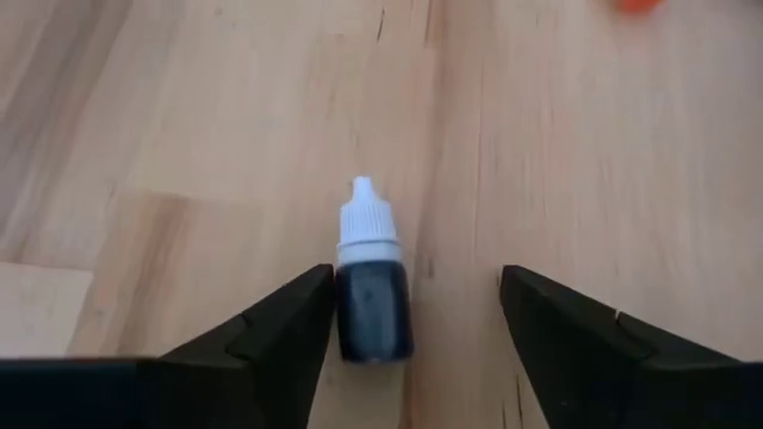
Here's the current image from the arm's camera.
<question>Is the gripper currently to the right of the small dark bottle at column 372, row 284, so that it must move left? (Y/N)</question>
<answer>Y</answer>
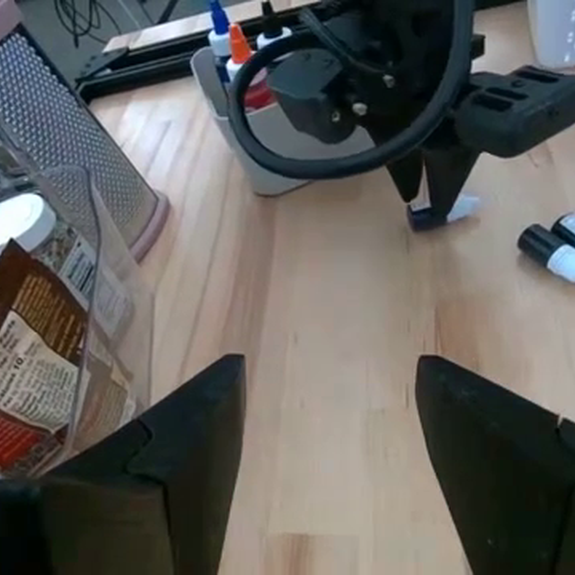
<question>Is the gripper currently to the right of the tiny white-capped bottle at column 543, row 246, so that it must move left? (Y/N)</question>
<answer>N</answer>
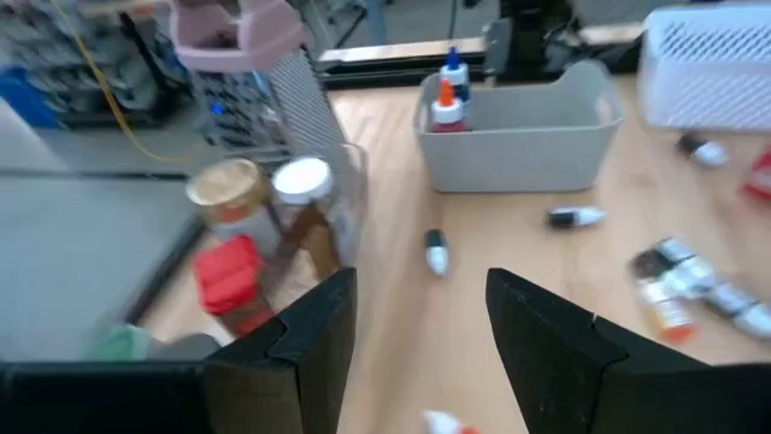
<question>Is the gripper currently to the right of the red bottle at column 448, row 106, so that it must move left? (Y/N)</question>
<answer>N</answer>
